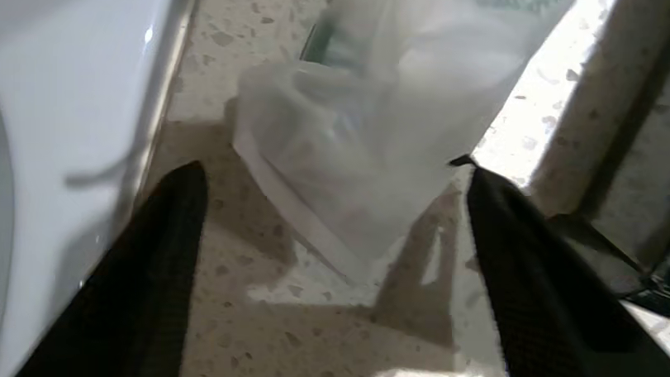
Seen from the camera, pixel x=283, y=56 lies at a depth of 13.9 cm.
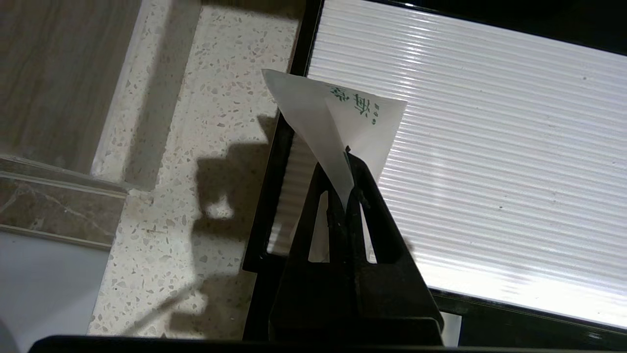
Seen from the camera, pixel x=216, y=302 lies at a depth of 20.6 cm.
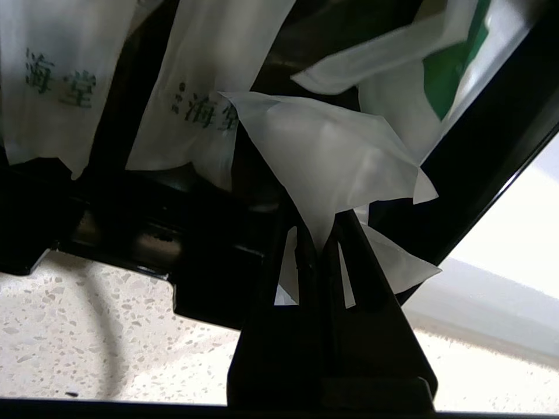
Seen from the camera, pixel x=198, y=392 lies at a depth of 22.4 cm.
